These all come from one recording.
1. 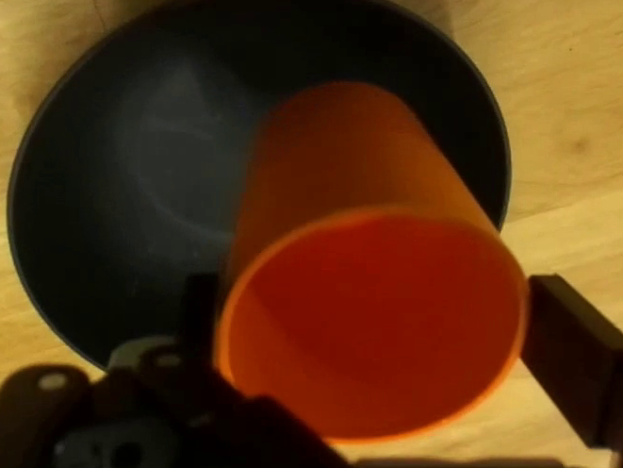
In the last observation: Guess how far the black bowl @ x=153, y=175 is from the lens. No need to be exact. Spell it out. Twenty-eight centimetres.
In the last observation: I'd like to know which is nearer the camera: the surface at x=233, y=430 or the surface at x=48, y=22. The surface at x=233, y=430.
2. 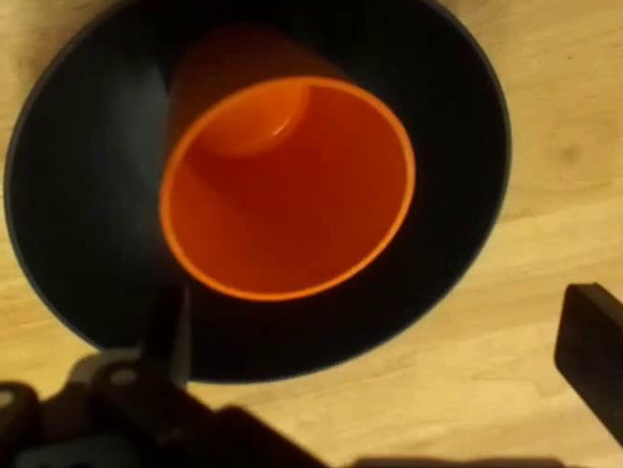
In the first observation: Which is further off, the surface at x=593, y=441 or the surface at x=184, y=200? The surface at x=184, y=200.
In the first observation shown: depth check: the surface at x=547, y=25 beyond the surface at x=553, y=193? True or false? False.
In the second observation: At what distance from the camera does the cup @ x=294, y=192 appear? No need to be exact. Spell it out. Twenty-five centimetres.
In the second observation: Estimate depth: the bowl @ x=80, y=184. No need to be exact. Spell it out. Twenty-five centimetres.
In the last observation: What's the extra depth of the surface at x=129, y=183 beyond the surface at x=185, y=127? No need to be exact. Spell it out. Nine centimetres.
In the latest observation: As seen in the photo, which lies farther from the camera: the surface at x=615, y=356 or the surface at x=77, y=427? The surface at x=615, y=356.
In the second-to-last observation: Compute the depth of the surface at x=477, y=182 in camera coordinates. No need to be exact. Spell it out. Twenty-five centimetres.
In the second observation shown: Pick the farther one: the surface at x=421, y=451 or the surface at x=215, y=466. The surface at x=421, y=451.
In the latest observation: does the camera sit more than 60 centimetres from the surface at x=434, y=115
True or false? False.
